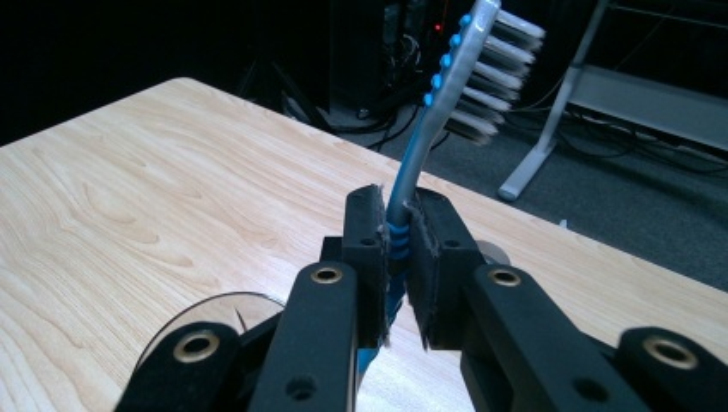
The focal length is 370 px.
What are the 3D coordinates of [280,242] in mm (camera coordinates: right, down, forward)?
(-77, 35, 348)

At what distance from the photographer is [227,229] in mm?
361

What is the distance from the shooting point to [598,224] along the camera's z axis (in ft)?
4.250

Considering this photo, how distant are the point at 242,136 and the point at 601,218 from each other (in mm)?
1308

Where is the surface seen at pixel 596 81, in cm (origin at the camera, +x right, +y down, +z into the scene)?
(83.2, -44.3, 132.1)

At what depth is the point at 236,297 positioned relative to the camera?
0.188 metres

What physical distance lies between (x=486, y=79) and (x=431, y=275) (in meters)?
0.051

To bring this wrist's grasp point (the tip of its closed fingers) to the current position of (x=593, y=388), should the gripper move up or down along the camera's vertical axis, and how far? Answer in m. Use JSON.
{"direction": "down", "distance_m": 0.017}

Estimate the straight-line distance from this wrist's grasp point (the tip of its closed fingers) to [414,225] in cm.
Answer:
2.1

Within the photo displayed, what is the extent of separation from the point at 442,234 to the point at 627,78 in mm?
1543

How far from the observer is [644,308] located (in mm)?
299

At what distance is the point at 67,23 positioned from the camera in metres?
0.871

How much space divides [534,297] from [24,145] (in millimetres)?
610

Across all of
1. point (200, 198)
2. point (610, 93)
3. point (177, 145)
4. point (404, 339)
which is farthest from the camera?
point (610, 93)

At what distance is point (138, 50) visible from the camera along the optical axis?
1047mm

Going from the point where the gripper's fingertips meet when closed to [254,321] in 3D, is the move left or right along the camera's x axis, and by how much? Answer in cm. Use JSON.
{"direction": "left", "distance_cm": 6.5}

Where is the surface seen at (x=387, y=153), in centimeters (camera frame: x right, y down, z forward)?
(10.2, -22.2, 159.4)

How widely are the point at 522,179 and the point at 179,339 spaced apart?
1517mm

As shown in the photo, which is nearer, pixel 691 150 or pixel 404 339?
pixel 404 339

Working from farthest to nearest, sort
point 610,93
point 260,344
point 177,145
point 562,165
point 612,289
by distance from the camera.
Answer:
point 562,165 → point 610,93 → point 177,145 → point 612,289 → point 260,344

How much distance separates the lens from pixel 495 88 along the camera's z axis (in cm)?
9.3

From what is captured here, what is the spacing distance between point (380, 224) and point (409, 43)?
5.996 ft

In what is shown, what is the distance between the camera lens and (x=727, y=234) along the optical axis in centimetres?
126.3

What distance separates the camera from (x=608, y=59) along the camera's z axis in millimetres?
1375

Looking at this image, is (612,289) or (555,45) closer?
(612,289)

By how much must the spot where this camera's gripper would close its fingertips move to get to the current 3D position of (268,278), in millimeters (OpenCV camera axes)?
(-89, 56, 205)
